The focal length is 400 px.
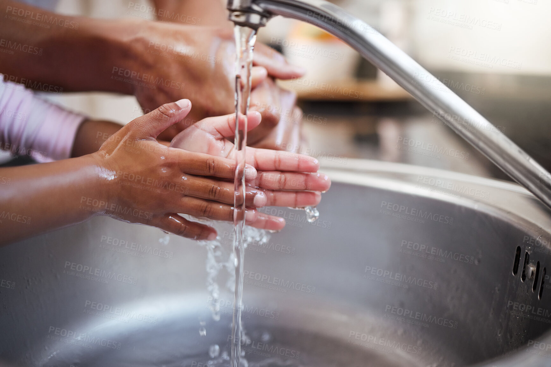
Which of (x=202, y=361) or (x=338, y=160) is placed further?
(x=338, y=160)

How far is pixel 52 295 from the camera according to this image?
47 cm

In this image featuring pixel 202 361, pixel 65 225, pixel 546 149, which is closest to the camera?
pixel 65 225

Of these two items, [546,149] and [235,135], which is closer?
[235,135]

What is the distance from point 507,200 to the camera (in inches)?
18.2

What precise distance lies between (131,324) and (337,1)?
7.58 feet

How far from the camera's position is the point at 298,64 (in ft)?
6.74

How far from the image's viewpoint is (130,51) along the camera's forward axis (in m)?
0.49

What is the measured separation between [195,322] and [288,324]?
13 cm

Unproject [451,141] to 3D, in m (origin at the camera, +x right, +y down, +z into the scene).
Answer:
(0.66, -0.16, 1.48)

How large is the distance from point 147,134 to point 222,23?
1.40 feet

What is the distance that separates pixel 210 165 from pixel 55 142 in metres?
0.28

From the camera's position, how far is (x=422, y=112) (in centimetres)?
221

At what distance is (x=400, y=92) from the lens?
83.3 inches

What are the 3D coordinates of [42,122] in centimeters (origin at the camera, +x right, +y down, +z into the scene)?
(-31, -8, 53)

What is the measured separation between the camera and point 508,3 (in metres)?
1.37

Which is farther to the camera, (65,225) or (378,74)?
(378,74)

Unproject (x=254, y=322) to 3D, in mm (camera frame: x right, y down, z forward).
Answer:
(-28, 188, 538)

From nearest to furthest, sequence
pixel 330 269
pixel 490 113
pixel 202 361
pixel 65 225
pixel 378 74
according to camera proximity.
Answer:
1. pixel 65 225
2. pixel 202 361
3. pixel 330 269
4. pixel 490 113
5. pixel 378 74

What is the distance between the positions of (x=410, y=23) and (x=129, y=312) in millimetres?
2234

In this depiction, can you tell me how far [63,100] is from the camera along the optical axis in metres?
1.15

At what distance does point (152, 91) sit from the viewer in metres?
0.49

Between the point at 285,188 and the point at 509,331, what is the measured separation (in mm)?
269
